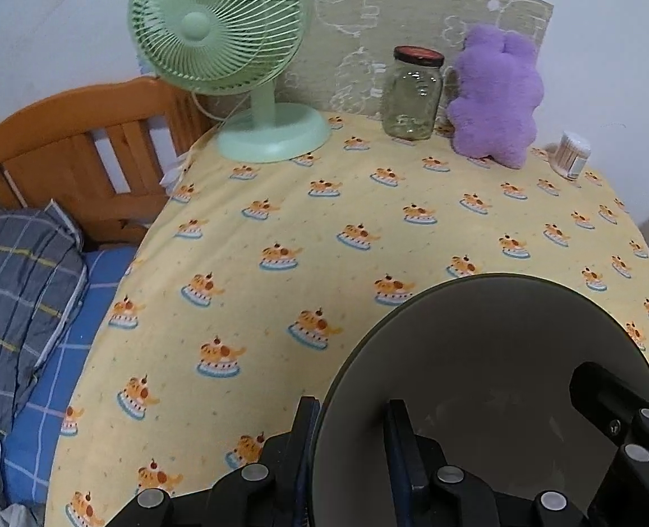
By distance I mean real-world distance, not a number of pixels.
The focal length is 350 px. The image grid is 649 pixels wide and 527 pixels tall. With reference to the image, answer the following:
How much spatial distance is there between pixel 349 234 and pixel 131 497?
318mm

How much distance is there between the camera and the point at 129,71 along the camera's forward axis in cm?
50.7

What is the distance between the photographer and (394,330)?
0.329ft

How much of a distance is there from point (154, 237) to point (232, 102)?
1.095ft

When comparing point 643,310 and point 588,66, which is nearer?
point 643,310

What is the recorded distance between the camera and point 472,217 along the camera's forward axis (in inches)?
14.97

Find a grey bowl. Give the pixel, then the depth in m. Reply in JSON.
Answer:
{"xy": [487, 352], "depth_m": 0.115}

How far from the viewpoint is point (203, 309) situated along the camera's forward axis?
29.9 cm

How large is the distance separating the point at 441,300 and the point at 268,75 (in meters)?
0.353

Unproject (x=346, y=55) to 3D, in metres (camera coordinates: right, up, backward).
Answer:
(0.028, 0.342, -0.489)

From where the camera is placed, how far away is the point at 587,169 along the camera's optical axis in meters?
0.503

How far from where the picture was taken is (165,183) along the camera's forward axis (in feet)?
1.892

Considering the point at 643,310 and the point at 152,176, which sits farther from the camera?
the point at 152,176

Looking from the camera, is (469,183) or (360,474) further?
(469,183)

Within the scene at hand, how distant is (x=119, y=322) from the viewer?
285 millimetres

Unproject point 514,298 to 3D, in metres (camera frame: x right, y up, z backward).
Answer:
(0.065, -0.010, -0.106)

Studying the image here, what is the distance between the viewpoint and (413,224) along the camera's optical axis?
1.215ft

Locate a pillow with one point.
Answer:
(4,285)

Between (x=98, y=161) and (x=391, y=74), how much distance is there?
2.154ft
